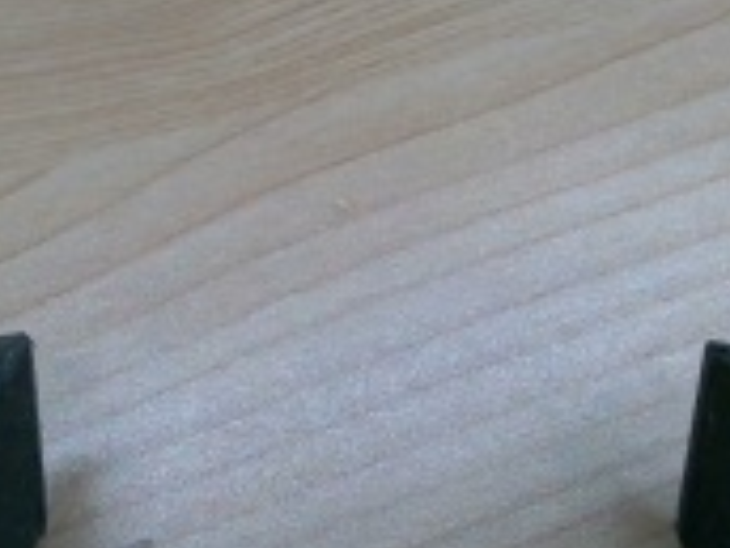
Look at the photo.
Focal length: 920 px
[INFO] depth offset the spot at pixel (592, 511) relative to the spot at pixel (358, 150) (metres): -0.023
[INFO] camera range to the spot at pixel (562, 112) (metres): 0.146
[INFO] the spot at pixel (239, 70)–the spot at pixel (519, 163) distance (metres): 0.045
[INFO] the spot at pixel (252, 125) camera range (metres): 0.139
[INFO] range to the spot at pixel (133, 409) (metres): 0.115
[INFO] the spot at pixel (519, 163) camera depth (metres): 0.140
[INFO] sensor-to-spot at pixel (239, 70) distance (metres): 0.145
